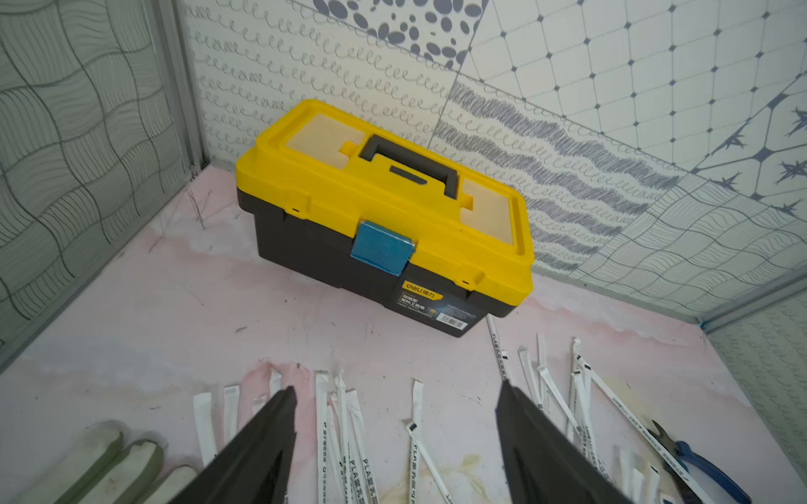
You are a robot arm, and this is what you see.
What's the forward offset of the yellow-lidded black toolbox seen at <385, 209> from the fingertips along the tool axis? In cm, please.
around 23.7 cm

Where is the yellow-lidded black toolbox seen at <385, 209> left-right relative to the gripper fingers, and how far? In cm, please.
1.5 cm to the left

